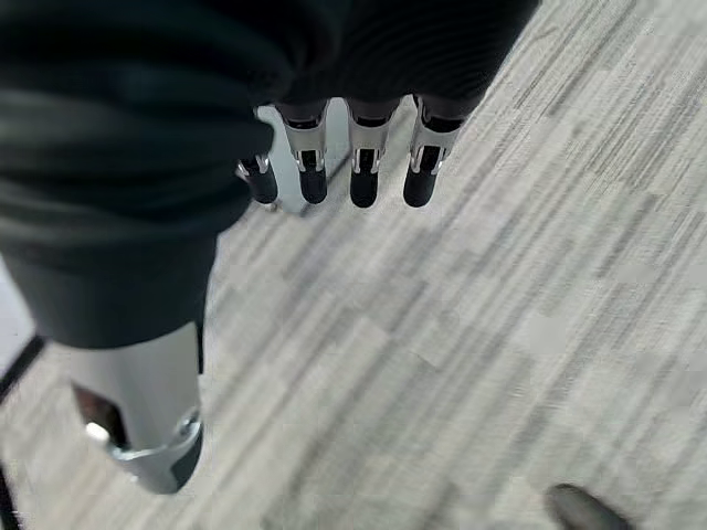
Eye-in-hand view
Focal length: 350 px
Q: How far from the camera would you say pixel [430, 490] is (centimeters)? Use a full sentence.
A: The range from the camera to pixel [430, 490] is 54.2 cm.
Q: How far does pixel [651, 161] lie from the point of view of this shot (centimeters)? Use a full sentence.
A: In camera coordinates, pixel [651, 161] has a depth of 61.7 cm.
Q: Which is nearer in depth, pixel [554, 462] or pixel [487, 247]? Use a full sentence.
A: Pixel [554, 462] and pixel [487, 247] differ in depth, and the closer of them is pixel [554, 462].
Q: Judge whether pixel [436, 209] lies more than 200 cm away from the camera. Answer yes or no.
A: No
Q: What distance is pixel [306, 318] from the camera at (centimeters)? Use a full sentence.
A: The depth at pixel [306, 318] is 73.1 cm.
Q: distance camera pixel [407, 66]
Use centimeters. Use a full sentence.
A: In this image, the depth of pixel [407, 66] is roughly 8.4 cm.
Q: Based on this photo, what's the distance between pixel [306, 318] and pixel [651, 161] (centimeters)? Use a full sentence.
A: Measured in 3D, the distance from pixel [306, 318] to pixel [651, 161] is 69.6 cm.
